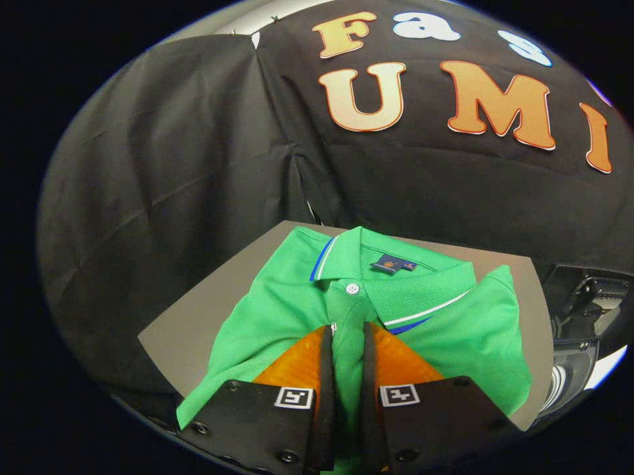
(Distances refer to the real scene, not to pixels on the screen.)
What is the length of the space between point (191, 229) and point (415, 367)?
70.3 cm

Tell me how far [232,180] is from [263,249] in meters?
0.47

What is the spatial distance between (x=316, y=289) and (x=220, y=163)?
0.65 metres

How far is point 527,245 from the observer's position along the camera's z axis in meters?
0.49

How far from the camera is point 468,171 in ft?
1.73

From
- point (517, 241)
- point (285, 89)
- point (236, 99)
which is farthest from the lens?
point (285, 89)

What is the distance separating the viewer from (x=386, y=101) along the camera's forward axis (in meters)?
0.54

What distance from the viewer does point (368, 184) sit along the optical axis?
0.79 m

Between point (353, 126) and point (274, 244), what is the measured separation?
0.61 m

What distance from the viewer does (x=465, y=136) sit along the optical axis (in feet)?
1.52

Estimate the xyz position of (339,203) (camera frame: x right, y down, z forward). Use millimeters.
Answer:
(96, -174, 933)

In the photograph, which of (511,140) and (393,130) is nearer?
(511,140)

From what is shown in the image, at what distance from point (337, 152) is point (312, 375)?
845 mm

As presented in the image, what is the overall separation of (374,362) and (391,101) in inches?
30.44

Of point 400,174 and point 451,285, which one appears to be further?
point 400,174

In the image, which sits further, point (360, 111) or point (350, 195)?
point (350, 195)

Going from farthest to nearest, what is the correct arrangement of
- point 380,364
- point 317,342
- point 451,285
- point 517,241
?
point 517,241 > point 451,285 > point 317,342 > point 380,364

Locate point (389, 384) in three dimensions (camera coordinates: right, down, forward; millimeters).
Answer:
(28, 73, 66)

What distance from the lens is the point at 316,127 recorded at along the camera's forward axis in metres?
0.76

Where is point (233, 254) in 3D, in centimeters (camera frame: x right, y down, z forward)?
(-31.1, 6.9, 74.4)

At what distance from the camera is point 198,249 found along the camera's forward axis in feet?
2.07

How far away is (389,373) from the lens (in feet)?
0.25

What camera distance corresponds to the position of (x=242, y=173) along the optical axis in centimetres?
70.9
